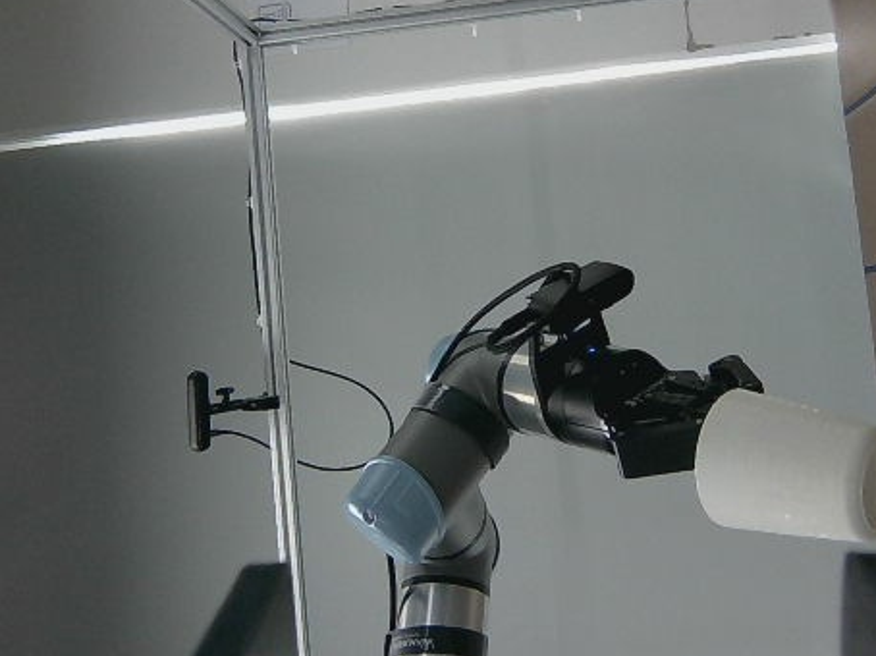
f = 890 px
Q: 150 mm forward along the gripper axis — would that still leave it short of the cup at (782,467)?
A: yes
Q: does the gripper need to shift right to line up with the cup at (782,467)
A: yes
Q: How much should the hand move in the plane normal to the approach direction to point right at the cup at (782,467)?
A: right: 145 mm / down: 90 mm
